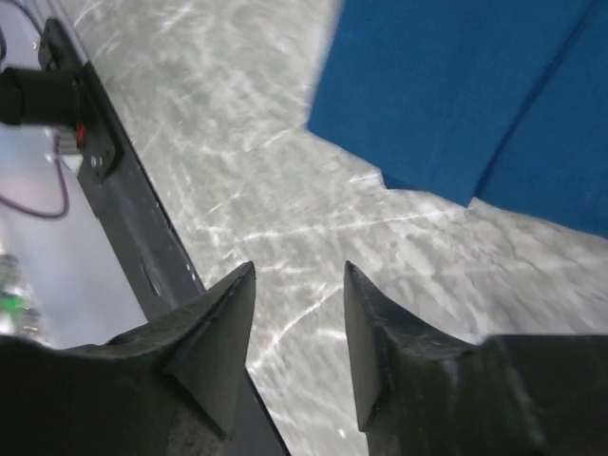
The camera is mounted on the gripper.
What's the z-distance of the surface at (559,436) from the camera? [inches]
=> It's roughly 1.1 inches from the lens.
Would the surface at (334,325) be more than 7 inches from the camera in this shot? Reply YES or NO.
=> YES
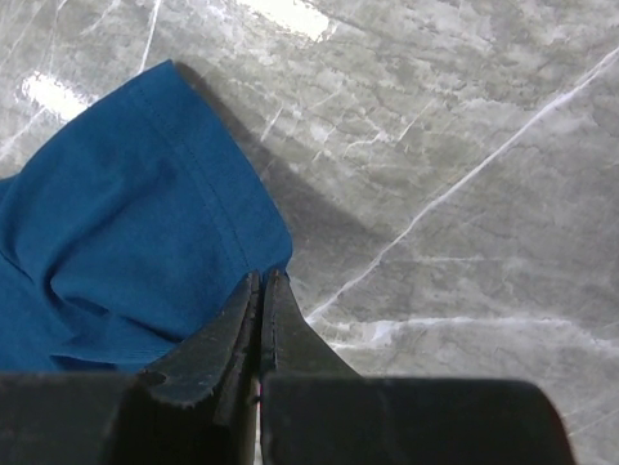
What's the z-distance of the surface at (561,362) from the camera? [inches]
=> It's roughly 9.0 inches from the lens.
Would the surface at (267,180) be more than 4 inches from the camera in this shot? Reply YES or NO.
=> YES
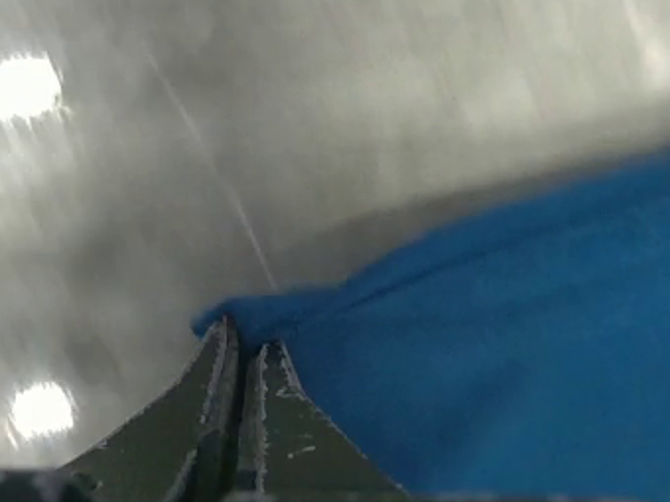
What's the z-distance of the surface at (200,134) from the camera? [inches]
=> It's roughly 6.5 inches from the lens.
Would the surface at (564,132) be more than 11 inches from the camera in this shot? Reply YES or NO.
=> NO
